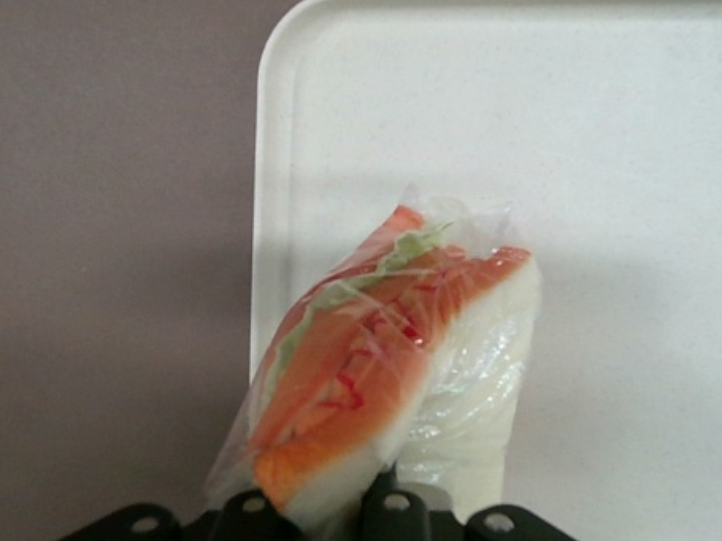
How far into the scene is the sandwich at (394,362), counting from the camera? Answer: roughly 14.9 centimetres
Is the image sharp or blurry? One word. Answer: Blurry
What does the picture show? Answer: A gripper is at a plastic-wrapped sandwich with a lettuce-like green filling, lying over the edge of a pale tray on a grey-brown surface.
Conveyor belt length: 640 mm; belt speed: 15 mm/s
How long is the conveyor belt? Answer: 640 mm
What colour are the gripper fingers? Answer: The gripper fingers are black.
